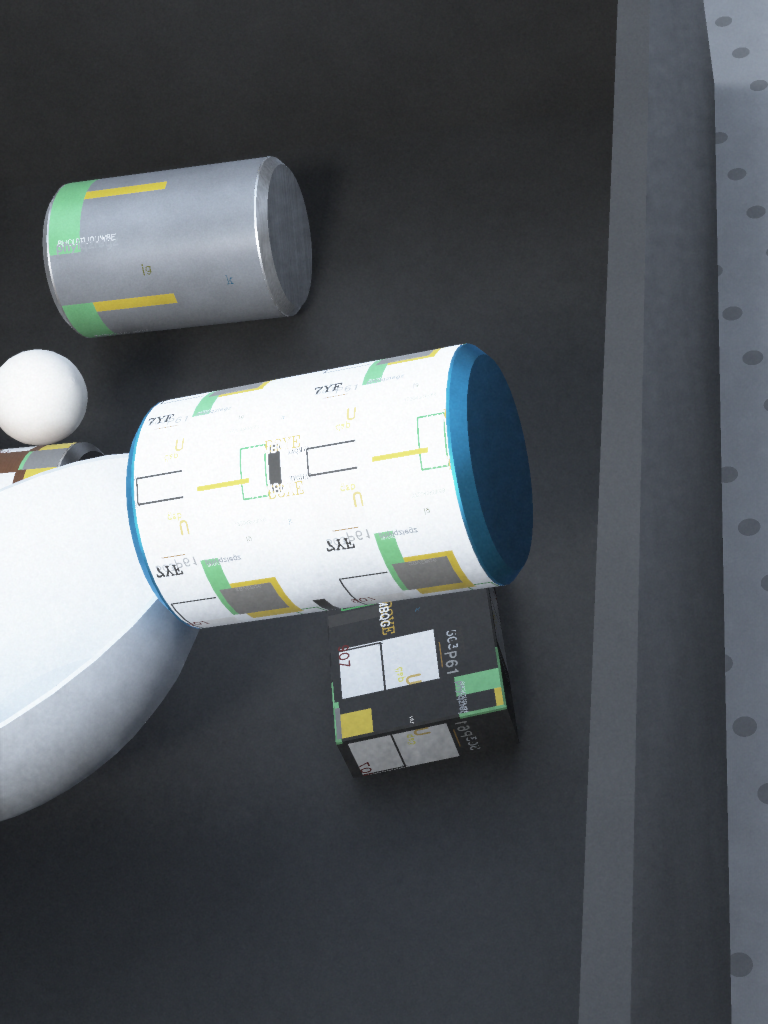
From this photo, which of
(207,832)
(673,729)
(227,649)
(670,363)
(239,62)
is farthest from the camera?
(239,62)

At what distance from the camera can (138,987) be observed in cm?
63.1

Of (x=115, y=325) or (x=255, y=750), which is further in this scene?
(x=115, y=325)

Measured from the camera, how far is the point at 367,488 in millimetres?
507

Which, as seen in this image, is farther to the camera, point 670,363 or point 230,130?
point 230,130

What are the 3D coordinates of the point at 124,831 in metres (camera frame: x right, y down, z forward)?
(-0.099, 0.122, 0.675)

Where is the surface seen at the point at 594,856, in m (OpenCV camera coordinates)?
(0.045, 0.073, 0.376)

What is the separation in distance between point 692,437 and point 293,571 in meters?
0.15

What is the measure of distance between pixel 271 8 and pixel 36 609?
33.9 centimetres

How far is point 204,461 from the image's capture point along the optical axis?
527mm

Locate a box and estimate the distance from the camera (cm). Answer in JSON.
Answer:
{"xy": [419, 680], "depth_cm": 65.3}

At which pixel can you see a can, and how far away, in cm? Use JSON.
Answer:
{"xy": [332, 489], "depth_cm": 51.1}

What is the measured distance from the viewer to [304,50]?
874 mm

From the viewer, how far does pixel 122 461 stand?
0.67 m

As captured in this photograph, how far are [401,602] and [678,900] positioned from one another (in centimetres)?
24.8

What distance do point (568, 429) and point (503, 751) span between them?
160mm

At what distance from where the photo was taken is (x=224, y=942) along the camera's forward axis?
634 mm

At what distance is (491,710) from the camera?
638 millimetres

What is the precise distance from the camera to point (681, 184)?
63.1cm
